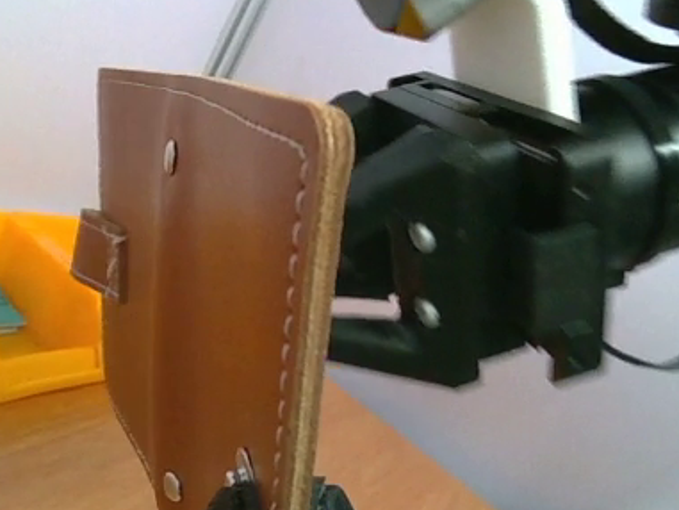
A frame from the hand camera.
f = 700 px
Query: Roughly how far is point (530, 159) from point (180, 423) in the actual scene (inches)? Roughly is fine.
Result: 4 in
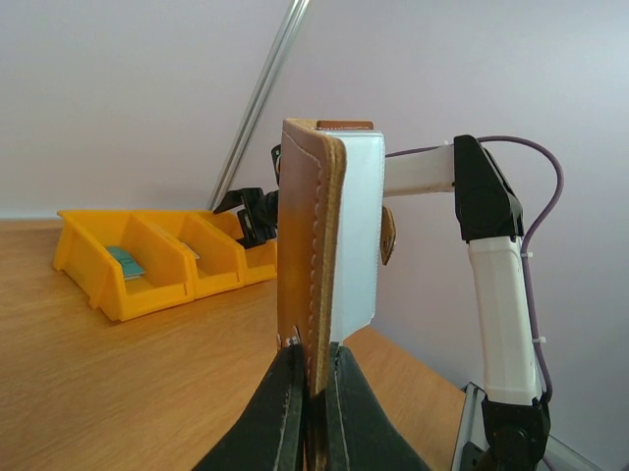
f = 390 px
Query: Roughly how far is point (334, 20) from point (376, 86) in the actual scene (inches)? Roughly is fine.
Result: 7 in
